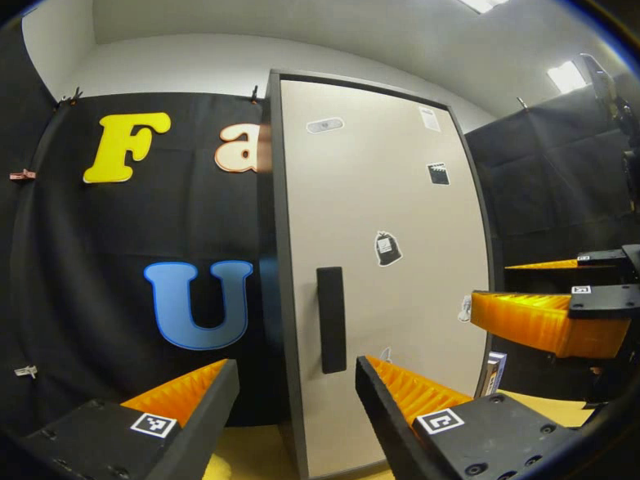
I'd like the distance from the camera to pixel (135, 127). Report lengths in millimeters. 689 millimeters.
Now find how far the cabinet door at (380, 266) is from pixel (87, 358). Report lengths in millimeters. 908 millimeters.
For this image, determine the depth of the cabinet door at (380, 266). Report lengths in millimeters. 361 millimeters.
